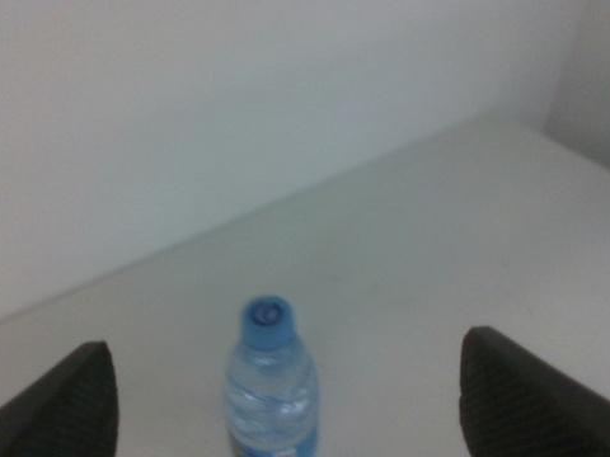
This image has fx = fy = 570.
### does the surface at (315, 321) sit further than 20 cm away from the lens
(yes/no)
yes

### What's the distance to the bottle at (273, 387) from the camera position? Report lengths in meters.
approx. 0.337 m

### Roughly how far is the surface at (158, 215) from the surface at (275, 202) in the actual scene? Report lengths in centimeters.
approx. 15.4 cm

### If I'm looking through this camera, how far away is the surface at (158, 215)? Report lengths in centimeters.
approx. 56.3 cm

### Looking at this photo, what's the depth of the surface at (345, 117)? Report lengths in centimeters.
approx. 64.8 cm

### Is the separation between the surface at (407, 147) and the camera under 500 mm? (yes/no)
no

